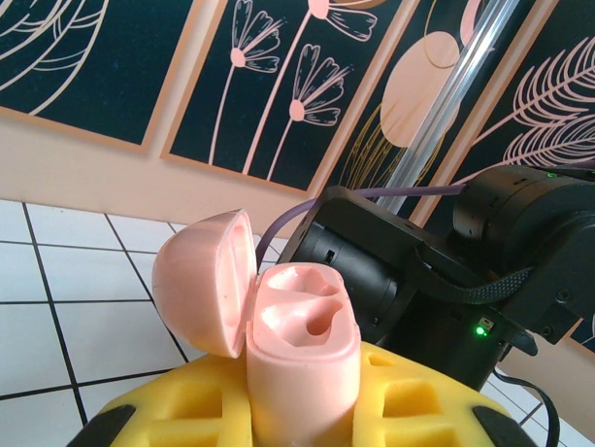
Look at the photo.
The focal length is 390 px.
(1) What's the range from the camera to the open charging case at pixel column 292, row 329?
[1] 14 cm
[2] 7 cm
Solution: 2
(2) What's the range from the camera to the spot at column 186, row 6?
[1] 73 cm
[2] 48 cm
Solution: 2
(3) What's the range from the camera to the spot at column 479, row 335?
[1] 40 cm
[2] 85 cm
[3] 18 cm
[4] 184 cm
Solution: 3
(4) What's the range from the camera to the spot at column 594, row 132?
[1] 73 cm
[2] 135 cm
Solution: 1
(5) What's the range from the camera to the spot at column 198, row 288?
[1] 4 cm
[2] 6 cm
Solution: 2
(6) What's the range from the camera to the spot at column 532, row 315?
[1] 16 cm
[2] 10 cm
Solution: 1
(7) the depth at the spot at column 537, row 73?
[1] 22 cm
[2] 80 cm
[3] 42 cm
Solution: 2
